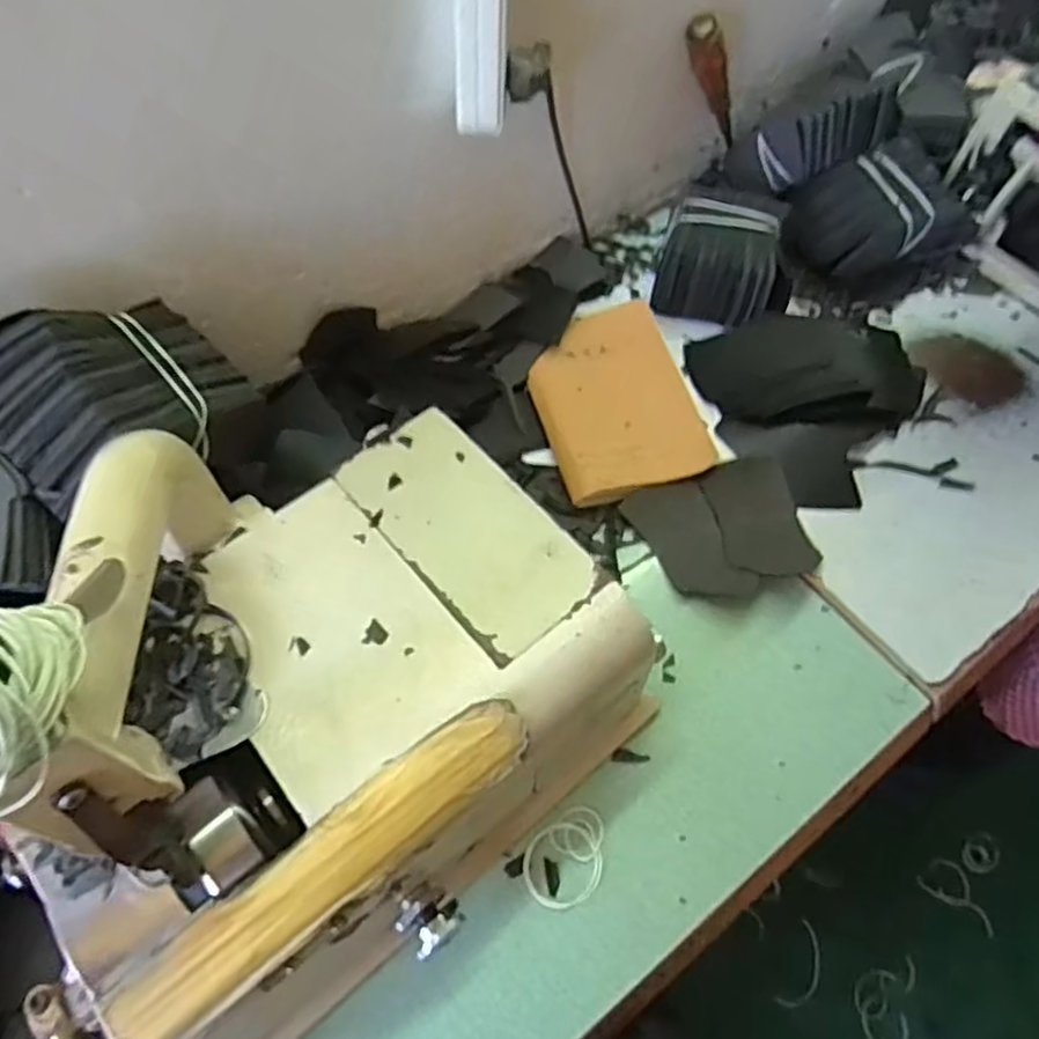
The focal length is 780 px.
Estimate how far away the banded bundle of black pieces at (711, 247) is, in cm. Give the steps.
Edge pixels: (723, 187), (724, 327)
Actual size across the line of sight ≈ 14.0 cm
Size in the image = √((724 - 723)² + (327 - 187)²) = 140 px
Depth = focal length · actual size / size in the image = 780 · 14.0 / 140 = 78.0 cm
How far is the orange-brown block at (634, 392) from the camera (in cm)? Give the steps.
Edge pixels: (585, 314), (651, 486)
Actual size across the line of sight ≈ 16.7 cm
Size in the image = √((651 - 585)² + (486 - 314)²) = 184 px
Depth = focal length · actual size / size in the image = 780 · 16.7 / 184 = 70.8 cm
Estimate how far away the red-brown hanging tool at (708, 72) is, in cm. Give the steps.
Edge pixels: (703, 12), (728, 149)
Actual size across the line of sight ≈ 14.0 cm
Size in the image = √((728 - 703)² + (149 - 12)²) = 139 px
Depth = focal length · actual size / size in the image = 780 · 14.0 / 139 = 78.6 cm
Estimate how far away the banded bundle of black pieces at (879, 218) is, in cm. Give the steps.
Edge pixels: (788, 263), (946, 185)
Actual size across the line of sight ≈ 17.9 cm
Size in the image = √((946 - 788)² + (263 - 185)²) = 176 px
Depth = focal length · actual size / size in the image = 780 · 17.9 / 176 = 79.3 cm
